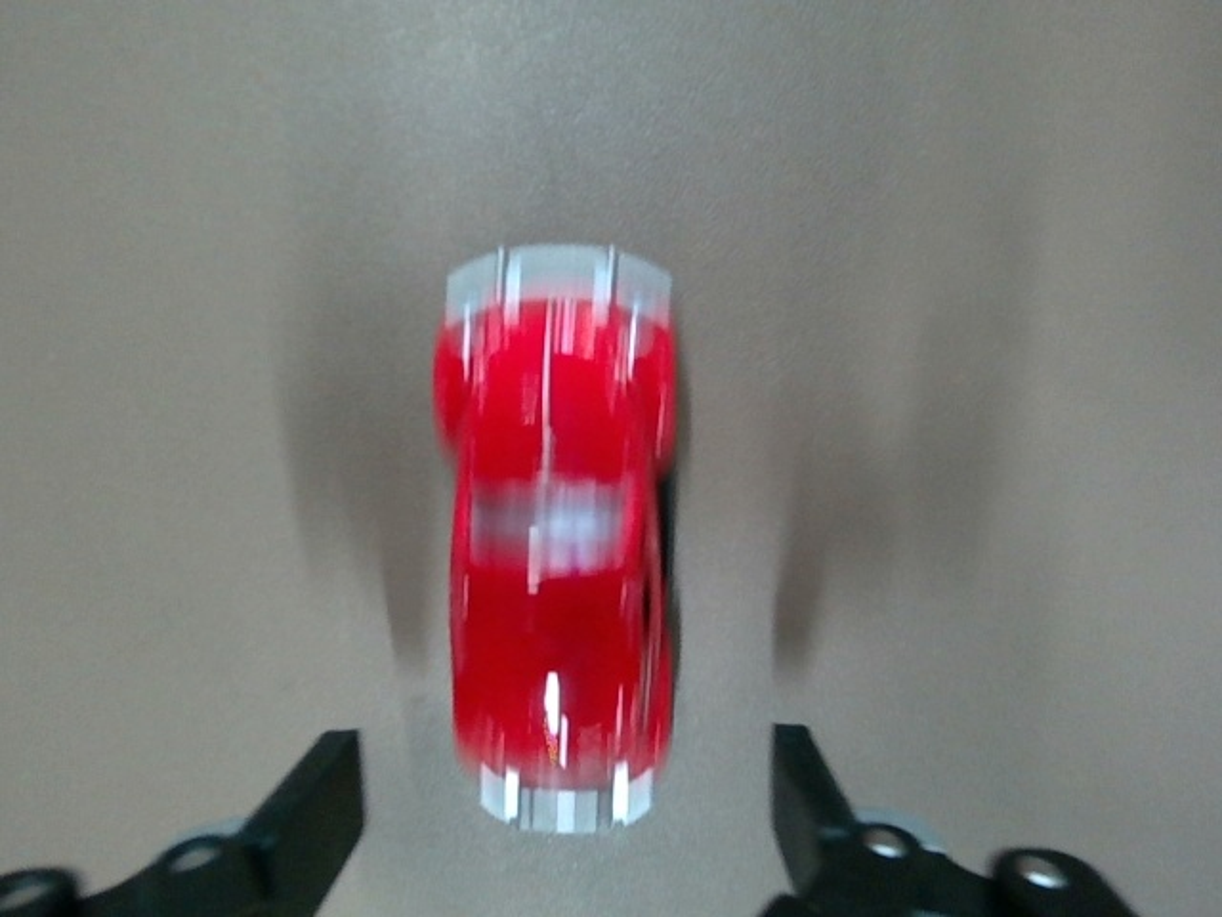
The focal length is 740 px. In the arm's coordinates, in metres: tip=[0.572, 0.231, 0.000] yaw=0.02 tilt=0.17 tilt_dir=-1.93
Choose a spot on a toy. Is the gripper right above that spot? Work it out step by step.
Toy: pixel (554, 371)
Going straight down, the gripper lands at: (570, 746)
Gap right in the picture ≈ 0.002 m
Gap up in the picture ≈ 0.085 m
Picture right, in the arm's axes = (cos(yaw), sin(yaw)) = (cos(0.02), sin(0.02)) = (1.000, 0.020)
Picture up, in the arm's axes = (-sin(yaw), cos(yaw)) = (-0.020, 1.000)
Move = gap right · picture right + gap up · picture up = 0.002 · (1.000, 0.020) + 0.085 · (-0.020, 1.000) = (0.000, 0.085) m
New position = tip + move = (0.572, 0.231) + (0.000, 0.085) = (0.572, 0.316) m
Distance to move = √(0.000² + 0.085²) = 0.085 m
Lined up (within 0.02 m)? 0.085 ≥ 0.02, so no
